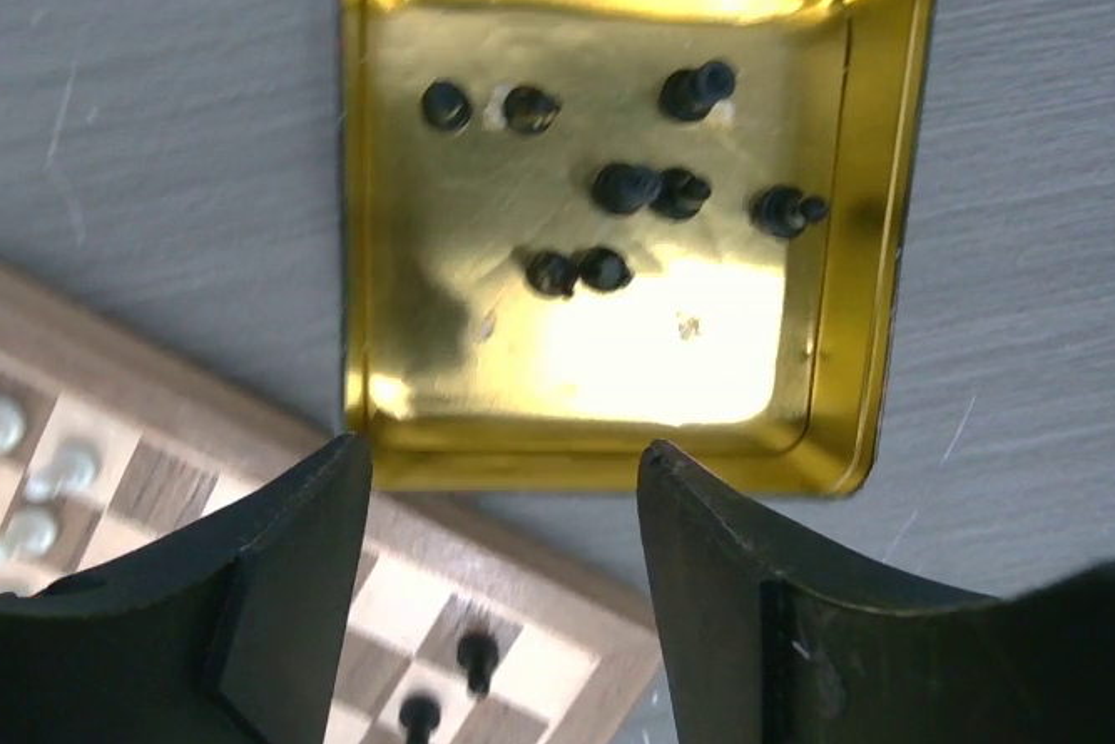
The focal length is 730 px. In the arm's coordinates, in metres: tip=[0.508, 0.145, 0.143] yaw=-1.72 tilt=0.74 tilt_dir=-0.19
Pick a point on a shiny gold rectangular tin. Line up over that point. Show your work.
Shiny gold rectangular tin: at (514, 390)
Going straight down, the gripper lands at: (492, 370)
Offset right in the picture ≈ 0.008 m
Offset up in the picture ≈ -0.008 m
Picture right, in the arm's axes = (cos(yaw), sin(yaw)) = (cos(-1.72), sin(-1.72)) = (-0.149, -0.989)
Picture up, in the arm's axes = (-sin(yaw), cos(yaw)) = (0.989, -0.149)
Move = offset right * picture right + offset up * picture up = 0.008 * (-0.149, -0.989) + (-0.008) * (0.989, -0.149) = (-0.009, -0.007) m
New position = tip + move = (0.508, 0.145) + (-0.009, -0.007) = (0.499, 0.138) m
Length of the move = sqrt((-0.009)^2 + (-0.007)^2) = 0.011 m
Already lined up (within 0.02 m)? 0.011 < 0.02, so yes
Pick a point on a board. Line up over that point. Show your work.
Board: at (189, 442)
Going straight down, the gripper lands at: (492, 370)
Offset right in the picture ≈ -0.104 m
Offset up in the picture ≈ -0.021 m
Picture right, in the arm's axes = (cos(yaw), sin(yaw)) = (cos(-1.72), sin(-1.72)) = (-0.149, -0.989)
Picture up, in the arm's axes = (-sin(yaw), cos(yaw)) = (0.989, -0.149)
Move = offset right * picture right + offset up * picture up = -0.104 * (-0.149, -0.989) + (-0.021) * (0.989, -0.149) = (-0.005, 0.106) m
New position = tip + move = (0.508, 0.145) + (-0.005, 0.106) = (0.503, 0.251) m
Length of the move = sqrt((-0.005)^2 + 0.106^2) = 0.106 m
Already lined up (within 0.02 m)? 0.106 >= 0.02, so no
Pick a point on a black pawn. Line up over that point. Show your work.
Black pawn: at (478, 654)
Going straight down, the gripper lands at: (492, 370)
Offset right in the picture ≈ -0.006 m
Offset up in the picture ≈ -0.101 m
Picture right, in the arm's axes = (cos(yaw), sin(yaw)) = (cos(-1.72), sin(-1.72)) = (-0.149, -0.989)
Picture up, in the arm's axes = (-sin(yaw), cos(yaw)) = (0.989, -0.149)
Move = offset right * picture right + offset up * picture up = -0.006 * (-0.149, -0.989) + (-0.101) * (0.989, -0.149) = (-0.099, 0.021) m
New position = tip + move = (0.508, 0.145) + (-0.099, 0.021) = (0.409, 0.166) m
Length of the move = sqrt((-0.099)^2 + 0.021^2) = 0.101 m
Already lined up (within 0.02 m)? 0.101 >= 0.02, so no
